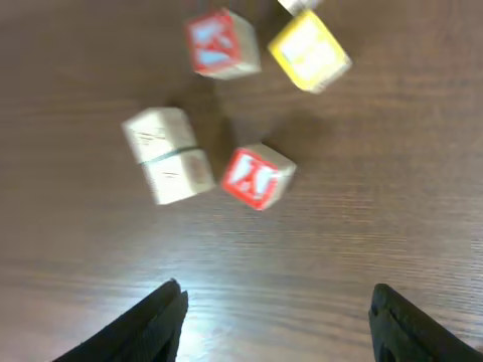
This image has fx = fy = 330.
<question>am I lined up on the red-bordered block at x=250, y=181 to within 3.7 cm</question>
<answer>yes</answer>
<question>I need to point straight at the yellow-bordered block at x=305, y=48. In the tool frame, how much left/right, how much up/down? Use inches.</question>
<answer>0.6 in right, then 2.5 in up</answer>
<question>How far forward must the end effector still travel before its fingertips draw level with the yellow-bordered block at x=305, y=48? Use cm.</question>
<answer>about 11.6 cm</answer>
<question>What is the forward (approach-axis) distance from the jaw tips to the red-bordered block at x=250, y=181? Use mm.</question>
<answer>about 112 mm</answer>
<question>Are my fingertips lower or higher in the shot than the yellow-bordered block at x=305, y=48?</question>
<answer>lower</answer>
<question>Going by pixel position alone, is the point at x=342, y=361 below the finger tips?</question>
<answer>yes</answer>
